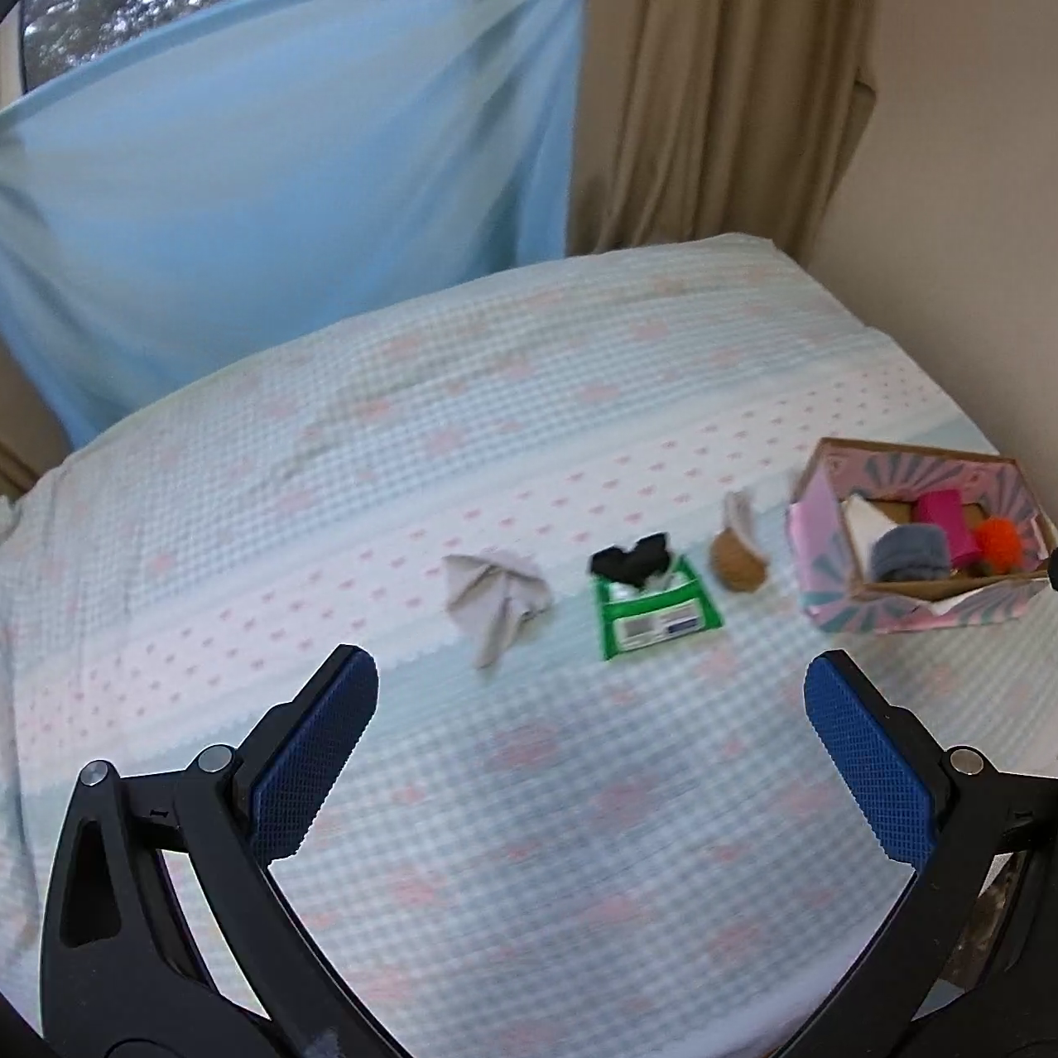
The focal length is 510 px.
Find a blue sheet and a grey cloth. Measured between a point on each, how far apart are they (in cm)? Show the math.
Blue sheet: at (262, 183), depth ≈ 60.0 cm
Grey cloth: at (494, 601), depth ≈ 46.6 cm
Difference across the image ≈ 79.6 cm
Depth difference = 60.0 − 46.6 = 13.4 cm
Total distance = √(difference across the image² + depth difference²) = √(79.6² + 13.4²) = 80.7 cm
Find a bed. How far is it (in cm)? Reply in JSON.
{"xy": [395, 464], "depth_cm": 55.4}
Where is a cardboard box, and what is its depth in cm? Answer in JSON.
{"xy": [835, 598], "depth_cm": 44.0}
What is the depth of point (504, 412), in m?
0.608
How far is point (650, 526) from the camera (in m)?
0.532
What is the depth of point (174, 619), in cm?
42.1
